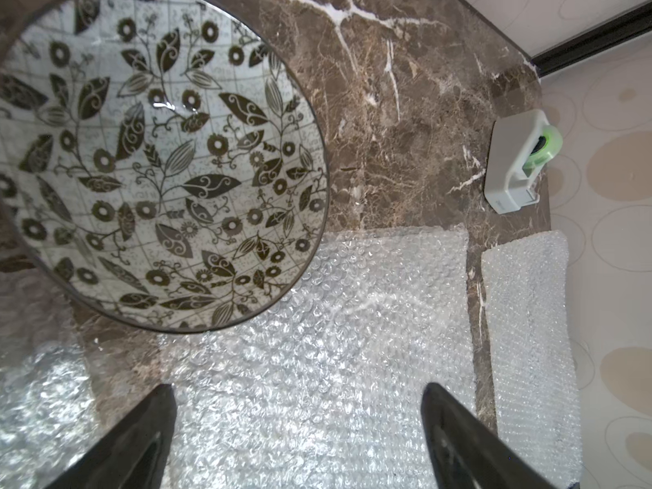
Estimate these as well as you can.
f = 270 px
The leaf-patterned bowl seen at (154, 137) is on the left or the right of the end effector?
For the leaf-patterned bowl seen at (154, 137), it's left.
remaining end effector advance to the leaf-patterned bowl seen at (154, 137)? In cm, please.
Looks like 7.0 centimeters.
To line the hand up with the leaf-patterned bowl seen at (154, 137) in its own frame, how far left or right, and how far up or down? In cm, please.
The gripper should go 6.5 centimeters left and 7.2 centimeters up.
